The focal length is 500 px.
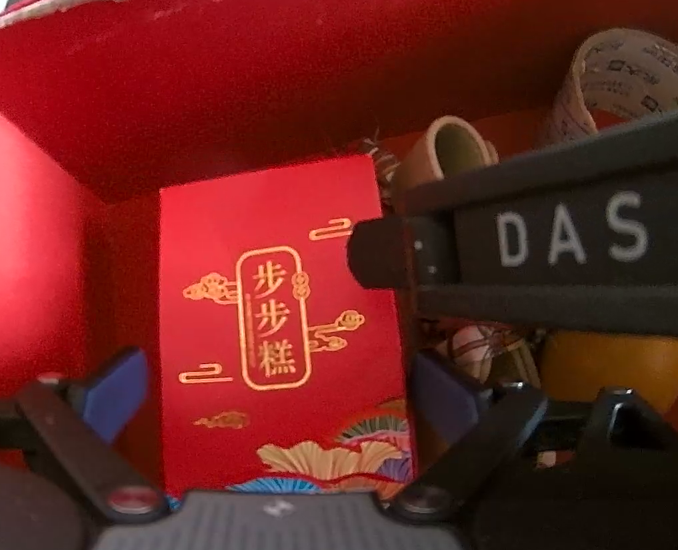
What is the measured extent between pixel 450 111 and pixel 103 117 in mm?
146

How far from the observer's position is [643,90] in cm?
19.2

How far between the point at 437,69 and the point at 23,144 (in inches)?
6.33

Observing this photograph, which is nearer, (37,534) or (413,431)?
(37,534)

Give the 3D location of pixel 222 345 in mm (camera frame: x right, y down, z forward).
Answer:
(-38, 24, 159)

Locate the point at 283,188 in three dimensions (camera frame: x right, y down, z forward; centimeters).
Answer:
(-1.9, -3.1, 17.1)

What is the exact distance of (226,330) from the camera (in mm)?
160

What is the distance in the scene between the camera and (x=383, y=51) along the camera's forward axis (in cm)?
16.1

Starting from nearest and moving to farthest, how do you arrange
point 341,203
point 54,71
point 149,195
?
point 54,71, point 341,203, point 149,195

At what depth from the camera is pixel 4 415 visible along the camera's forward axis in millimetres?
77

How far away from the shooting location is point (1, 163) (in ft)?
0.442

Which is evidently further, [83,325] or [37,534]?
[83,325]

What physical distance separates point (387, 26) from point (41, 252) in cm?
14.6

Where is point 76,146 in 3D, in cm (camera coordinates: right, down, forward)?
(-10.3, -5.0, 16.9)

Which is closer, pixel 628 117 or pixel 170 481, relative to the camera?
pixel 170 481

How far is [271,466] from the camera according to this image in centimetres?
14.8

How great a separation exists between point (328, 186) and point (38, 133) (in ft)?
0.363

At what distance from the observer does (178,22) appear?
0.410 feet

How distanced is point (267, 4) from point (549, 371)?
6.07 inches

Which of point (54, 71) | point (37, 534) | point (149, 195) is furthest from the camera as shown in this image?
point (149, 195)

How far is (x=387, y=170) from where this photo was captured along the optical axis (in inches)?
8.14

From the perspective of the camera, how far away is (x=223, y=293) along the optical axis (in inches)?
6.43
